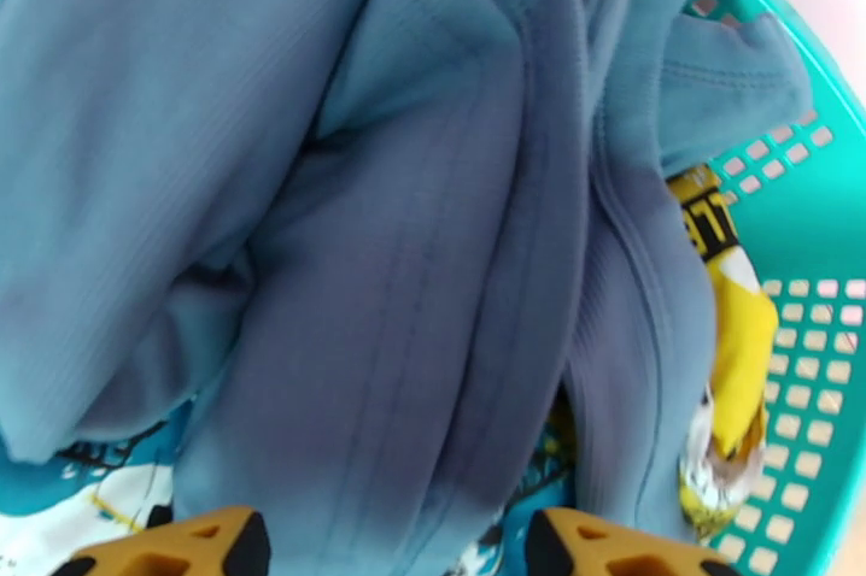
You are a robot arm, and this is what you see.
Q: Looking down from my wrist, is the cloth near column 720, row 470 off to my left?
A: No.
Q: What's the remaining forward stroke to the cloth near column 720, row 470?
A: About 1.4 centimetres along the axis.
